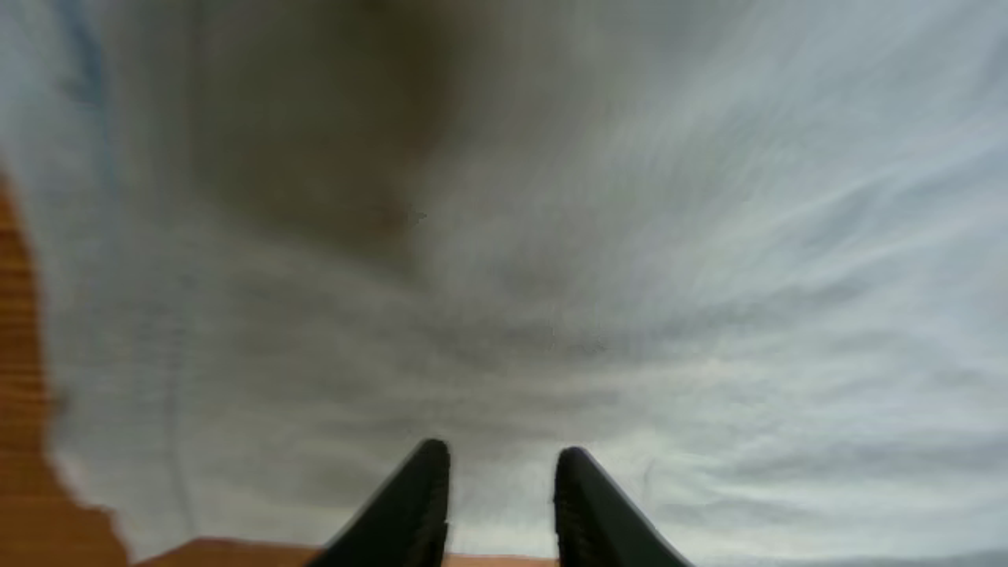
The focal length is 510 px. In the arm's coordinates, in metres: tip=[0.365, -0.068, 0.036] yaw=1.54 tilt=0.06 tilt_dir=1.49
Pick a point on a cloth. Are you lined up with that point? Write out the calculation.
Cloth: pixel (520, 229)
Where the gripper would land: (492, 348)
Error right in the picture ≈ 0.006 m
Error up in the picture ≈ 0.032 m
Picture right, in the arm's axes = (cos(yaw), sin(yaw)) = (cos(1.54), sin(1.54)) = (0.031, 1.000)
Picture up, in the arm's axes = (-sin(yaw), cos(yaw)) = (-1.000, 0.031)
Move = error right · picture right + error up · picture up = 0.006 · (0.031, 1.000) + 0.032 · (-1.000, 0.031) = (-0.032, 0.007) m
Target = tip + move = (0.365, -0.068) + (-0.032, 0.007) = (0.333, -0.061) m
Length of the move = √((-0.032)² + 0.007²) = 0.033 m
Lined up (within 0.02 m)? 0.033 ≥ 0.02, so no
